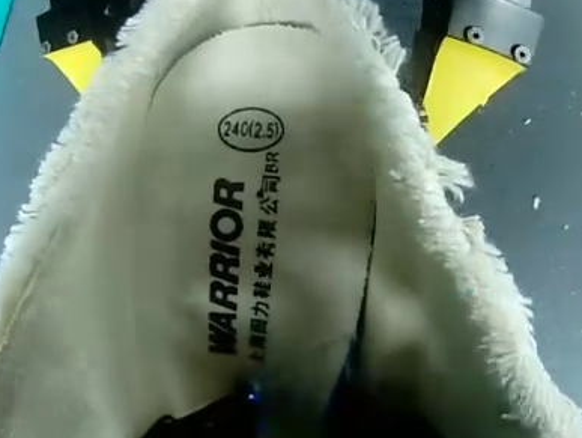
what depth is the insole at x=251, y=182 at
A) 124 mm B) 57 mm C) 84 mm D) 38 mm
C
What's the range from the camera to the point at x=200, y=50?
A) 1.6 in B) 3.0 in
B
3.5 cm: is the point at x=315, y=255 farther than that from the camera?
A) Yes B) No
A
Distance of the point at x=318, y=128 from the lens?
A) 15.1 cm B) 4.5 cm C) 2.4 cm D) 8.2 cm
D
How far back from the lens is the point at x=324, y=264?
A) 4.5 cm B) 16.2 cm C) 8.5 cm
C
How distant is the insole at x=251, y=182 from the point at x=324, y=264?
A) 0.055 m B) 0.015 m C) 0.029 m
C
